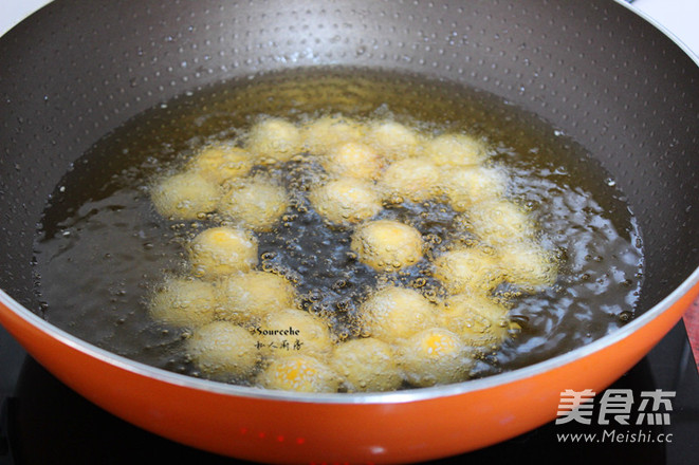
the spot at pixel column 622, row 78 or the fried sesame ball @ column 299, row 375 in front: the fried sesame ball @ column 299, row 375
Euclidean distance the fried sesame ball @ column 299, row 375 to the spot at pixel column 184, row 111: 206 mm
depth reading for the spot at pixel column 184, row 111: 541 mm
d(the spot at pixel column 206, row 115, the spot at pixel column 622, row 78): 216 mm
